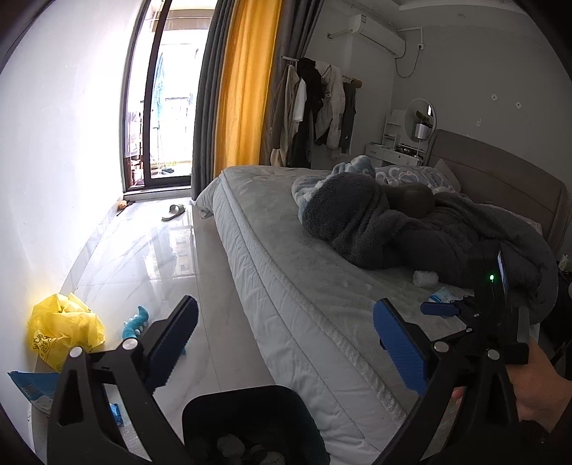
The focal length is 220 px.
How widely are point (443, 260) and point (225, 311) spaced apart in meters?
0.782

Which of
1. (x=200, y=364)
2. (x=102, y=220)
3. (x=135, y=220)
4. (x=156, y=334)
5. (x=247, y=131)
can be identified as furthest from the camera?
(x=247, y=131)

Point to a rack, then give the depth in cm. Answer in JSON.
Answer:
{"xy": [321, 104], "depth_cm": 170.3}

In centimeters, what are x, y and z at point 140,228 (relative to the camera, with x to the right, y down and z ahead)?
(-101.4, -6.0, 131.0)

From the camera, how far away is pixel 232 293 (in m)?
0.934

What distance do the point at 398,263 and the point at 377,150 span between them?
7.464 feet

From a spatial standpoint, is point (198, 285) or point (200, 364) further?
point (198, 285)

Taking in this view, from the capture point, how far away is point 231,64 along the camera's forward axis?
1370mm

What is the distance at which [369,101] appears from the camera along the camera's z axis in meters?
2.118

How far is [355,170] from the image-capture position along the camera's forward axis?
2.486ft

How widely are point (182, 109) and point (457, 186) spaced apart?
2.641m

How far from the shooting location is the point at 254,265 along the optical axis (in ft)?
1.775

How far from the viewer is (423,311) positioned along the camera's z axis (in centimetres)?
25.2

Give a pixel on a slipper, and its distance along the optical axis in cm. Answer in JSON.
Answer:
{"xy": [173, 213], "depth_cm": 155.2}

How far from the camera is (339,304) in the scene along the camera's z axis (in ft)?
1.093

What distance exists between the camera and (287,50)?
1.466m

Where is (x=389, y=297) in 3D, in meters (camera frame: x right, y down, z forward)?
(0.186, 0.106, 0.347)

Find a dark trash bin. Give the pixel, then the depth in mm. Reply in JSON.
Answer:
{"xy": [250, 422], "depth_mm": 337}

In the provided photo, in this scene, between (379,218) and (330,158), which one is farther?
(330,158)

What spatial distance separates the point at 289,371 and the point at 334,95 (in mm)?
2107
